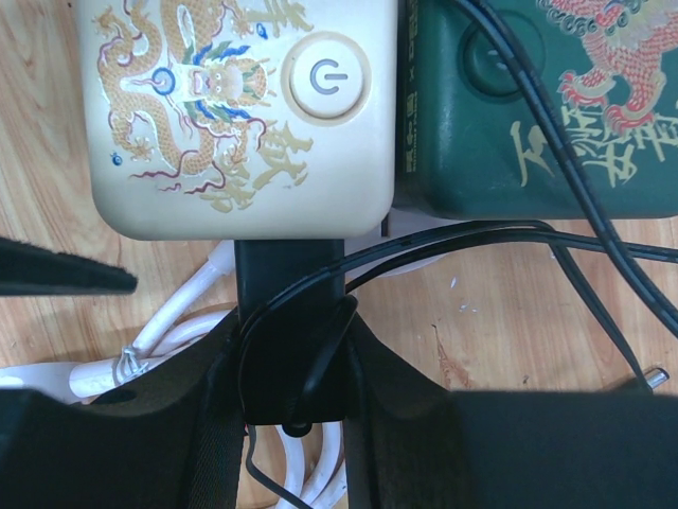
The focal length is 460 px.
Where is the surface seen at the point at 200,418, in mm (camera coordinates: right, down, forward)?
(-22, 27, 73)

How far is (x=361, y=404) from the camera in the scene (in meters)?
0.069

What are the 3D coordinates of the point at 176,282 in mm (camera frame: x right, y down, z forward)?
(-62, 11, 171)

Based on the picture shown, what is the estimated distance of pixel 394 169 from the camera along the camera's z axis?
8.6cm

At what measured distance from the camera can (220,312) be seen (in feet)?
0.564

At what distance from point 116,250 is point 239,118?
0.114 meters

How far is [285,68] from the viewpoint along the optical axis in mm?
77

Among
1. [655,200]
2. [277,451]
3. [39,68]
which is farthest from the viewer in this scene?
[277,451]

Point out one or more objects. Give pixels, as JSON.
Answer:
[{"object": "thin black cable", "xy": [548, 227]}, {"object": "white cord", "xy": [178, 308]}]

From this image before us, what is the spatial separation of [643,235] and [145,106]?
0.606 ft

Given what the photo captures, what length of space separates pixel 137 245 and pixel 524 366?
16.0cm

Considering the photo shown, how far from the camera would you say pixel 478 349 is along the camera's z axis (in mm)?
185

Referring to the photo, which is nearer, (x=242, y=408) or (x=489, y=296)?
(x=242, y=408)

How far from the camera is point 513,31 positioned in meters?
0.077

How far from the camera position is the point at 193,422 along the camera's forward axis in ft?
0.224

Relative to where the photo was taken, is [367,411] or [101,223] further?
[101,223]

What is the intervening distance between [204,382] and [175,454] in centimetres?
2.2

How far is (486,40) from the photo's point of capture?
7.8 centimetres
